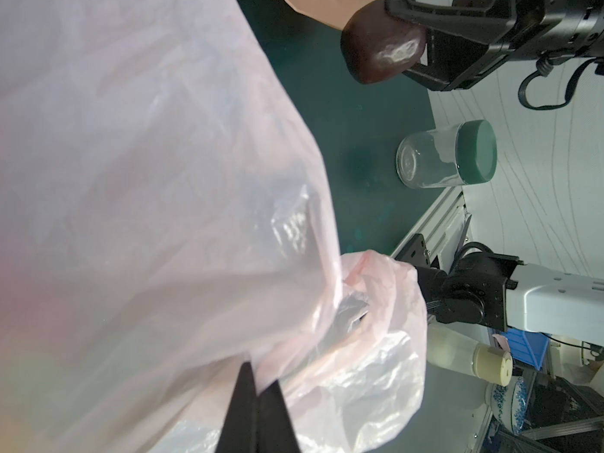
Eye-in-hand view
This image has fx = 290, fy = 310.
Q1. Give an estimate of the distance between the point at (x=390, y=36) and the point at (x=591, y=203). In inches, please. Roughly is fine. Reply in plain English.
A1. Taking depth into account, the point at (x=390, y=36) and the point at (x=591, y=203) are 21 in apart.

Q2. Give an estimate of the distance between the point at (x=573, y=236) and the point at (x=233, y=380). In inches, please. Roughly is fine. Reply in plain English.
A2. Taking depth into account, the point at (x=573, y=236) and the point at (x=233, y=380) are 28 in apart.

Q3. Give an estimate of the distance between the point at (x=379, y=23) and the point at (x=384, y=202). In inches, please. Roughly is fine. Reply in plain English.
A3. Taking depth into account, the point at (x=379, y=23) and the point at (x=384, y=202) are 11 in apart.

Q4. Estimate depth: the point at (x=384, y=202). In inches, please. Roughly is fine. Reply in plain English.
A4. The point at (x=384, y=202) appears at a camera distance of 19 in.

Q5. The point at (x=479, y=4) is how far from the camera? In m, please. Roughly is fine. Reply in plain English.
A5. The distance from the camera to the point at (x=479, y=4) is 0.23 m.

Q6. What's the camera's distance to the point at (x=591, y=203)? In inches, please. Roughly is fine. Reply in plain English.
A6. From where the picture was taken, the point at (x=591, y=203) is about 23 in away.

